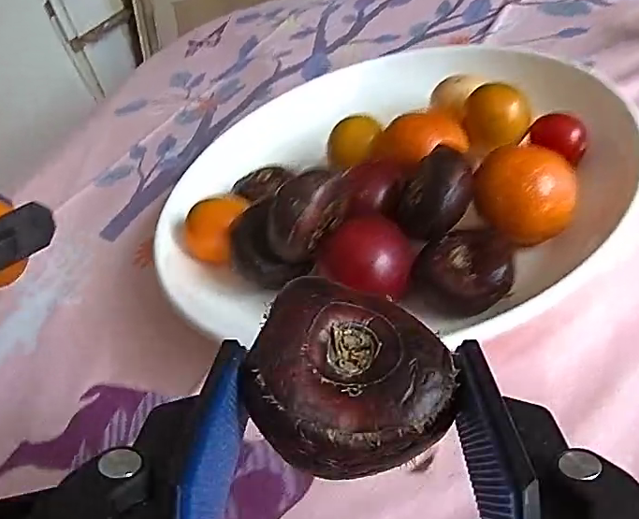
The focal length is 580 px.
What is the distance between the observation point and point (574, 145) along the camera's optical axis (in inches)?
10.19

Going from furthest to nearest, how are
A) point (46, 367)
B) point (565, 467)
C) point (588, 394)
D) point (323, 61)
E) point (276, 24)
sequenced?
point (276, 24) > point (323, 61) > point (46, 367) > point (588, 394) > point (565, 467)

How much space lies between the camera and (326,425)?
10.3 centimetres

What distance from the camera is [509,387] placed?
207 mm

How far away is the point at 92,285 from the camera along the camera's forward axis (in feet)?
1.155

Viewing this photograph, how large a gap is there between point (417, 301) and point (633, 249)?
0.101 meters

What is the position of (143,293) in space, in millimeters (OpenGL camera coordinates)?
(-103, -21, -328)

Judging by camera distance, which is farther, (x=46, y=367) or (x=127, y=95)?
(x=127, y=95)

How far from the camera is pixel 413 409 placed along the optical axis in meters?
0.104

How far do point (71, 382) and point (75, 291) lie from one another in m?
0.081

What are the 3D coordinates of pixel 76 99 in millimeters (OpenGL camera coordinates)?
(-661, 417, -1413)

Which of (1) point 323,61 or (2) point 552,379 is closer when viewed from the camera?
(2) point 552,379

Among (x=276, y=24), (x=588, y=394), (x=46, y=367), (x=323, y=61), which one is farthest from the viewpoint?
(x=276, y=24)

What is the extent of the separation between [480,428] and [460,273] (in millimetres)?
131

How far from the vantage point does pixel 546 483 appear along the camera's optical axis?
74 millimetres

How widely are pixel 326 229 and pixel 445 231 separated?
49mm

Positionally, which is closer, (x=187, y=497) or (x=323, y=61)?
(x=187, y=497)

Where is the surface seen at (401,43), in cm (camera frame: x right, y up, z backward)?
(7.1, 18.7, -47.3)

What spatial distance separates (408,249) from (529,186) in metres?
0.056

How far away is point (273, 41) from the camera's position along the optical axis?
0.568 m

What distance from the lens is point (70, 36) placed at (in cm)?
135.5

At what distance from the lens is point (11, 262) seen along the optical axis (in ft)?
0.634

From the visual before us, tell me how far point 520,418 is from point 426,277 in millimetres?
140
